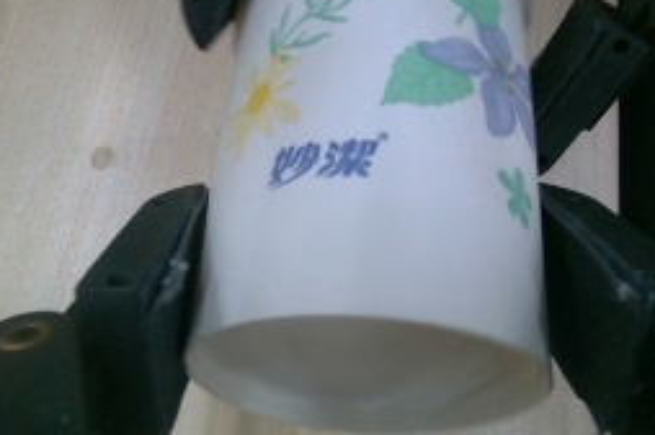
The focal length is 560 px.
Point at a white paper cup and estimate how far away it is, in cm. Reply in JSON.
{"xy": [367, 330], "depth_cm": 6.4}
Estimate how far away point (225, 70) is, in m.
0.17
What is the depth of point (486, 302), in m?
0.06
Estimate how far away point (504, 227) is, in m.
0.07
